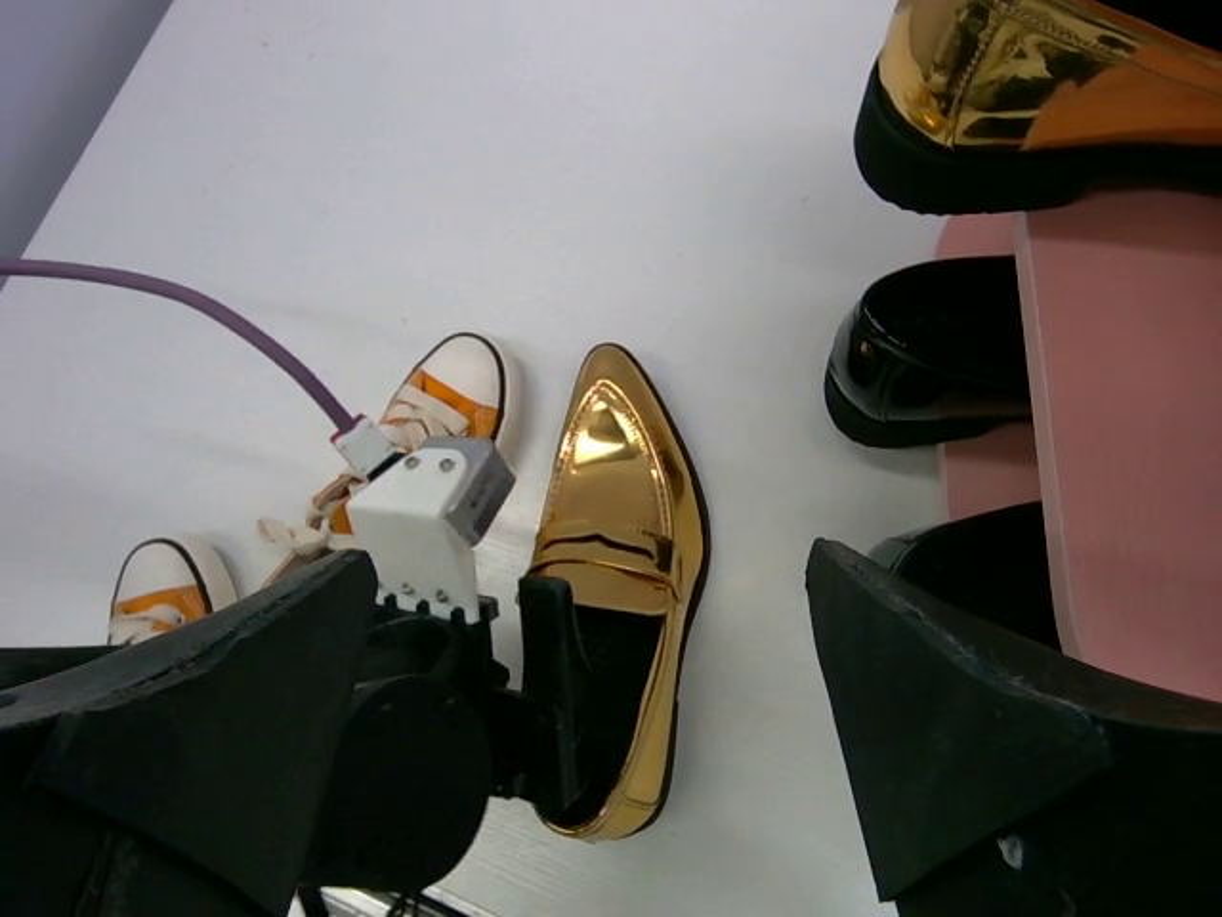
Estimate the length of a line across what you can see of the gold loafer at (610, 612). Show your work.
True size ≈ 25.6 cm
Edges: (571, 835), (650, 385)
Size in the image = √((650 - 571)² + (835 - 385)²) = 457 px
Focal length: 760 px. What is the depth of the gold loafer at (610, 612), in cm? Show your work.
Depth = focal length × true size / size in the image = 760 × 25.6 / 457 = 42.6 cm
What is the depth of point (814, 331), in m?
0.50
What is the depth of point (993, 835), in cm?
7.7
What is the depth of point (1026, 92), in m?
0.24
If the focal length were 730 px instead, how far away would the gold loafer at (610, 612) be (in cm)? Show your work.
Depth = focal length × true size / size in the image = 730 × 25.6 / 457 = 40.9 cm
